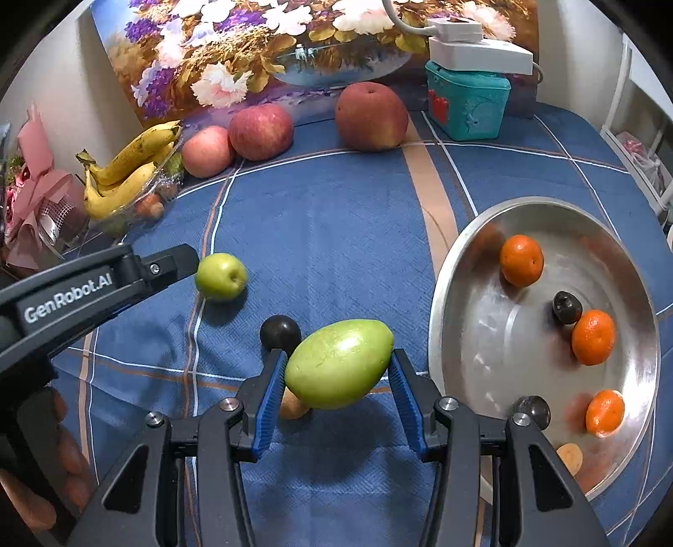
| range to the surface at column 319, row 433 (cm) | 14.8 |
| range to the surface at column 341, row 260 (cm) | 19.1 |
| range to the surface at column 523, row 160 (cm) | 20.2 |
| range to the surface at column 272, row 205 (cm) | 22.9 |
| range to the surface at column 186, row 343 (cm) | 19.1 |
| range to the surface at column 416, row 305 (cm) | 16.7 |
